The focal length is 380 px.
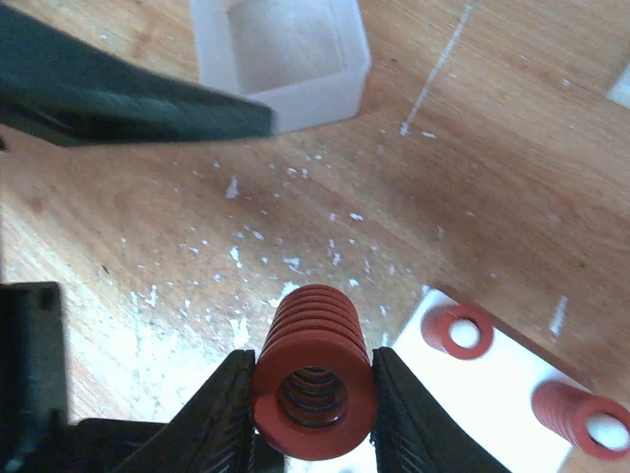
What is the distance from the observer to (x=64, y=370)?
0.13 meters

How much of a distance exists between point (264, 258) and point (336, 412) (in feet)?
0.68

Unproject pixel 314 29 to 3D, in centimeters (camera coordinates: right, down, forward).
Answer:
(0.2, -17.4, 32.3)

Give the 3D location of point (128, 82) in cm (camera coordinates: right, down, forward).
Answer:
(-4.0, -3.3, 8.2)

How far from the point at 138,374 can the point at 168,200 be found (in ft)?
0.45

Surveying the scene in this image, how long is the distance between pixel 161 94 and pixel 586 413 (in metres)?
0.23

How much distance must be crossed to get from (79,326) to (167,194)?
0.412 ft

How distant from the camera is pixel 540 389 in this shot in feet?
0.77

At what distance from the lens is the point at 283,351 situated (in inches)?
3.39

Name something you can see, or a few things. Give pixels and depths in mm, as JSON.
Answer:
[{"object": "large spring", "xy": [314, 384], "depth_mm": 99}]

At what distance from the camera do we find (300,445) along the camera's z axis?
0.286 ft

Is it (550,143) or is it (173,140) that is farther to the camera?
(550,143)

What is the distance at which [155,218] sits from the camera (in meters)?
0.31

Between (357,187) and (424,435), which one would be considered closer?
(424,435)

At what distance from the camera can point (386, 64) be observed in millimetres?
309

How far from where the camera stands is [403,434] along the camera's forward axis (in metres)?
0.06

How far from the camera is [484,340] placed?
20.0cm

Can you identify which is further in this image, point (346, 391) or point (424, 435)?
point (346, 391)
